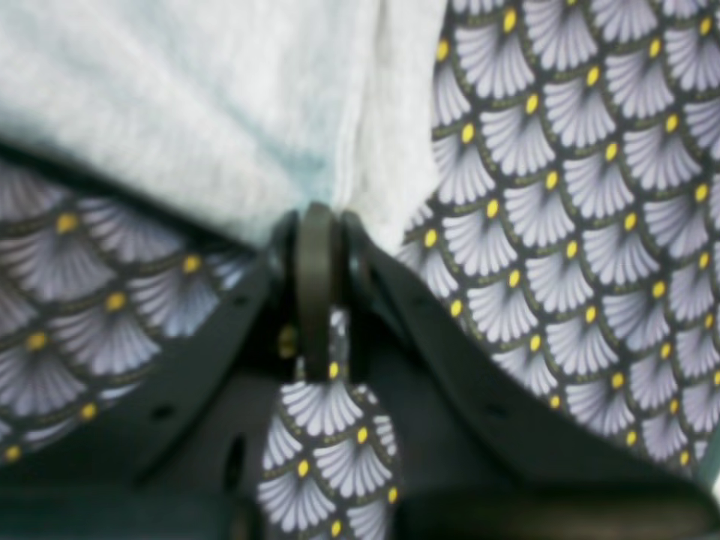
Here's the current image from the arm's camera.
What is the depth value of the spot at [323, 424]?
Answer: 5.8 inches
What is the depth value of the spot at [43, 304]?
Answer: 4.7 inches
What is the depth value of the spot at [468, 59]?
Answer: 5.5 inches
